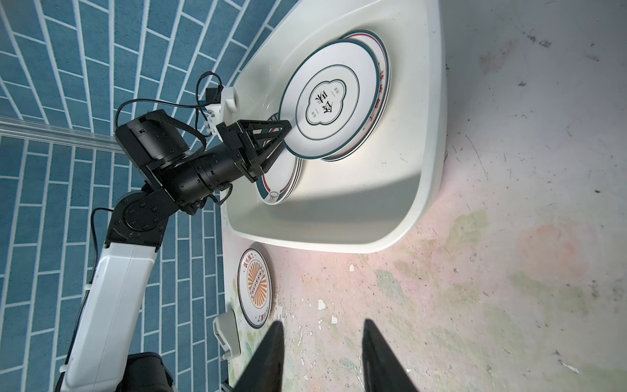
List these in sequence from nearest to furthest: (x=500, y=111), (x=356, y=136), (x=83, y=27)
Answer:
1. (x=500, y=111)
2. (x=356, y=136)
3. (x=83, y=27)

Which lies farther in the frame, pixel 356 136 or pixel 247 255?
pixel 247 255

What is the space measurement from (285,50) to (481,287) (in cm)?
45.2

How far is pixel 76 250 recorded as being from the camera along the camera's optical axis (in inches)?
22.63

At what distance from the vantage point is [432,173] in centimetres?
18.0

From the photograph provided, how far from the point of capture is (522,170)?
0.21 meters

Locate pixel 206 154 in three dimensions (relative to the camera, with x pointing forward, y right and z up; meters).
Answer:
(0.321, -0.162, 0.067)

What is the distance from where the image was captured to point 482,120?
0.753 feet

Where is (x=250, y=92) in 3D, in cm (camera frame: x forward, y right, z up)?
(50.2, -15.3, 23.8)

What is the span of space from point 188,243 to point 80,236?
258 mm

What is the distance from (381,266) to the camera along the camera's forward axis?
30.9 cm

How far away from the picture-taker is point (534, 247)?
198mm

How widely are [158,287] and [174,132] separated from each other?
57.0cm

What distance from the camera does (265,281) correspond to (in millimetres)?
530

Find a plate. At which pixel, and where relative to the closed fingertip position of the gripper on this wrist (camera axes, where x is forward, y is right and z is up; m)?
(330, 101), offset (0.259, 0.022, 0.204)

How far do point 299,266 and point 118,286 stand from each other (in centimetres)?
27.4

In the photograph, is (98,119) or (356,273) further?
(98,119)

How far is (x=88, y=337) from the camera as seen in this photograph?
0.26 meters
